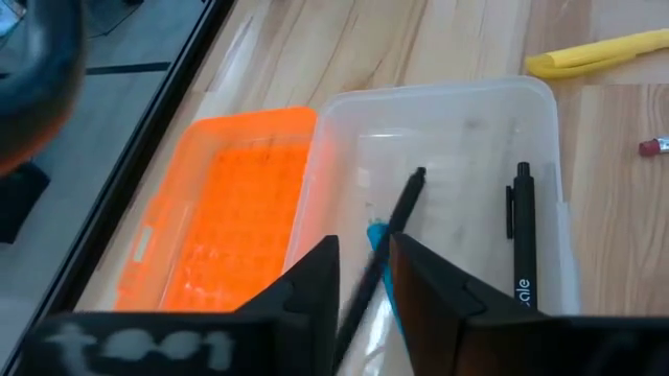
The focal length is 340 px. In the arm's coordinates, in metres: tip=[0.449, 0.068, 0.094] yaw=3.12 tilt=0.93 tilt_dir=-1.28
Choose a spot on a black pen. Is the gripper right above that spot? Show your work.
Black pen: at (378, 256)
Going straight down, the gripper lands at: (420, 304)
Gap right in the image ≈ -0.019 m
Gap up in the image ≈ 0.027 m
Image right, in the arm's axes = (cos(yaw), sin(yaw)) = (cos(3.12), sin(3.12)) = (-1.000, 0.022)
Image up, in the arm's axes = (-sin(yaw), cos(yaw)) = (-0.022, -1.000)
Move = gap right · image right + gap up · image up = -0.019 · (-1.000, 0.022) + 0.027 · (-0.022, -1.000) = (0.018, -0.027) m
New position = tip + move = (0.449, 0.068) + (0.018, -0.027) = (0.467, 0.041) m
Distance to move = √(0.018² + (-0.027)²) = 0.032 m
Lined up (within 0.02 m)? 0.032 ≥ 0.02, so no
